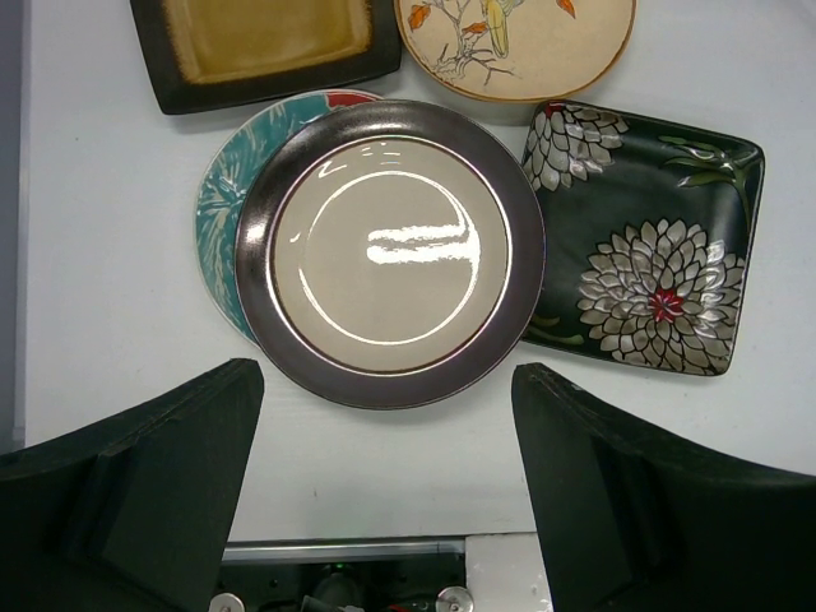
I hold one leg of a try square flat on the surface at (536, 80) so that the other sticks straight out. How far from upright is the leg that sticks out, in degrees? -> 17°
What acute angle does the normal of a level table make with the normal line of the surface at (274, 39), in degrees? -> 2°
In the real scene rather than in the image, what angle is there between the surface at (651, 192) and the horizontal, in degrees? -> 6°
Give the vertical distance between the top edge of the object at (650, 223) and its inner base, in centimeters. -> 1.8 centimeters
